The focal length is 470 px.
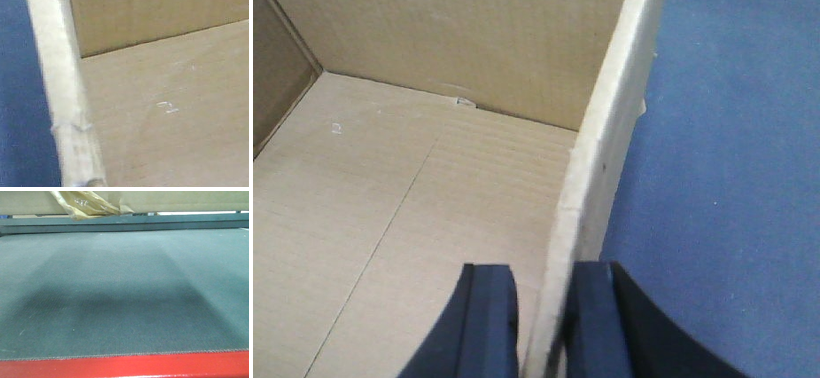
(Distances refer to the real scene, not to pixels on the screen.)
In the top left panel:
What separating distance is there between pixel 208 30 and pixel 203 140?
89mm

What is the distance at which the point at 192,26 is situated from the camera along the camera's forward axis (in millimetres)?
345

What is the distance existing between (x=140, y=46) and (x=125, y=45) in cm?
1.2

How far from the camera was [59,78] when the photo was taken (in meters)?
0.107

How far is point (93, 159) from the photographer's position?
9.8 cm

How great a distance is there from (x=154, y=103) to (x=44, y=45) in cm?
21.8

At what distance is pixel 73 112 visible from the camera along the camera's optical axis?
103 mm

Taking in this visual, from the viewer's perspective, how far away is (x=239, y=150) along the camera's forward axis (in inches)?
12.10

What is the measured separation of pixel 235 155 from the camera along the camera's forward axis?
12.03 inches

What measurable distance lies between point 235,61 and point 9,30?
294mm

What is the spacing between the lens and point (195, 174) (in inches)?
11.70

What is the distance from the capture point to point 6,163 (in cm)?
44.1

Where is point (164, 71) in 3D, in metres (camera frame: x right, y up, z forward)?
(0.028, 0.015, 0.336)

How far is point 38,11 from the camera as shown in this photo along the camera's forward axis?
0.115 metres

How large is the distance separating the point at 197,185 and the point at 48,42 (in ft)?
0.672

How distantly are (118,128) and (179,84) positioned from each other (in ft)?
0.175

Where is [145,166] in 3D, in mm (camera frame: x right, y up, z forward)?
(13, -46, 299)

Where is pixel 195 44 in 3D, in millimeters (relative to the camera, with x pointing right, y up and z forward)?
(52, 36, 347)
